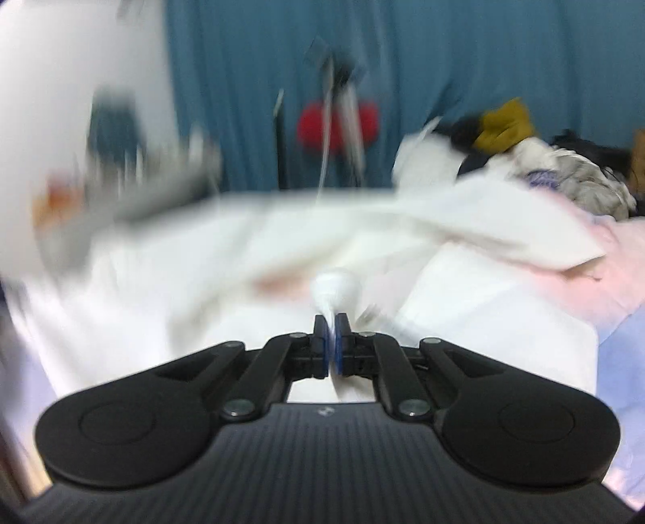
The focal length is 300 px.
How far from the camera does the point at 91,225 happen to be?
1021mm

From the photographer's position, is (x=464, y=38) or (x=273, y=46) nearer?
(x=464, y=38)

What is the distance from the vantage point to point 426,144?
3.708 ft

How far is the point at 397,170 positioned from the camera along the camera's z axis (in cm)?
105.7

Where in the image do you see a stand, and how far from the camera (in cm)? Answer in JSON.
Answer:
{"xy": [351, 124], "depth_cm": 120.5}

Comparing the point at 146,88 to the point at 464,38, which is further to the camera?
the point at 146,88

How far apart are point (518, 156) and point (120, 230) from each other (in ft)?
5.419

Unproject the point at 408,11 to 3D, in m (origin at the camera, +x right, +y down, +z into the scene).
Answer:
(0.379, -1.139, 1.028)

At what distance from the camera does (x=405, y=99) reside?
1.265m

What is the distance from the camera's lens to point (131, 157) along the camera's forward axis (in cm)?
151.5

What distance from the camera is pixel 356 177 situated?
4.221 ft

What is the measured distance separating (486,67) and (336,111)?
2.471 feet

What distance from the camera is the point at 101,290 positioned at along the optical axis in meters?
0.385

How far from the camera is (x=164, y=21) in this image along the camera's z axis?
1431 millimetres

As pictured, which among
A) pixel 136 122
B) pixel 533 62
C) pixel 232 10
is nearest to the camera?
pixel 533 62

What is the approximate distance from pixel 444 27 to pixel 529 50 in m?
0.425

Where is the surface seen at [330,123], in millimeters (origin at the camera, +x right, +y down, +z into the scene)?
(13, -600, 1295)

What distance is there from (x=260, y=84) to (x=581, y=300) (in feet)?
5.697
